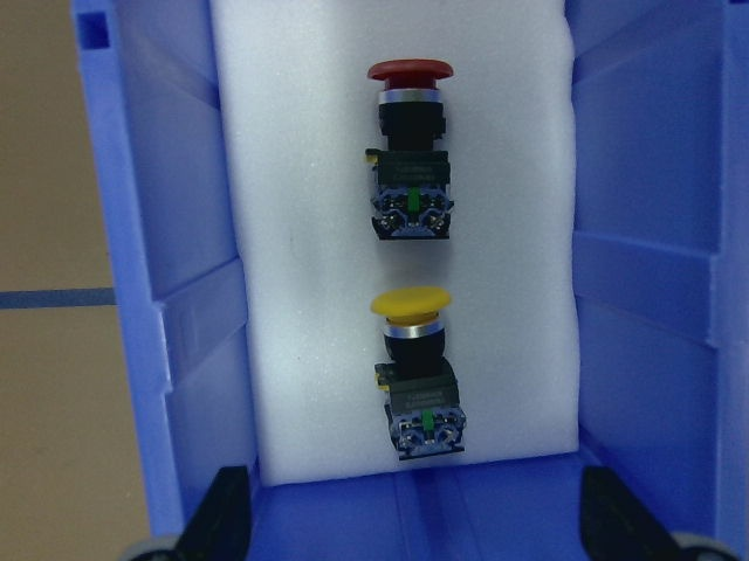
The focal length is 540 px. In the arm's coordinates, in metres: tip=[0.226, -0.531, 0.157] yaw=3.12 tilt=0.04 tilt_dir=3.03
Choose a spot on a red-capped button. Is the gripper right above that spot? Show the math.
Red-capped button: at (410, 73)
Where the gripper would land: (396, 382)
Gap right in the picture ~ 0.009 m
Gap up in the picture ~ 0.137 m
Picture right, in the arm's axes = (cos(yaw), sin(yaw)) = (cos(3.12), sin(3.12)) = (-1.000, 0.022)
Picture up, in the arm's axes = (-sin(yaw), cos(yaw)) = (-0.022, -1.000)
Move = gap right * picture right + gap up * picture up = 0.009 * (-1.000, 0.022) + 0.137 * (-0.022, -1.000) = (-0.012, -0.137) m
New position = tip + move = (0.226, -0.531) + (-0.012, -0.137) = (0.214, -0.668) m
Distance to move = sqrt((-0.012)**2 + (-0.137)**2) = 0.138 m
Lined up (within 0.02 m)? 0.138 >= 0.02, so no
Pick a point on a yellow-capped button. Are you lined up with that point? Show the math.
Yellow-capped button: at (414, 304)
Where the gripper would land: (396, 382)
Gap right in the picture ~ 0.009 m
Gap up in the picture ~ 0.036 m
Picture right, in the arm's axes = (cos(yaw), sin(yaw)) = (cos(3.12), sin(3.12)) = (-1.000, 0.022)
Picture up, in the arm's axes = (-sin(yaw), cos(yaw)) = (-0.022, -1.000)
Move = gap right * picture right + gap up * picture up = 0.009 * (-1.000, 0.022) + 0.036 * (-0.022, -1.000) = (-0.010, -0.036) m
New position = tip + move = (0.226, -0.531) + (-0.010, -0.036) = (0.216, -0.567) m
Distance to move = sqrt((-0.010)**2 + (-0.036)**2) = 0.037 m
Lined up (within 0.02 m)? 0.037 >= 0.02, so no
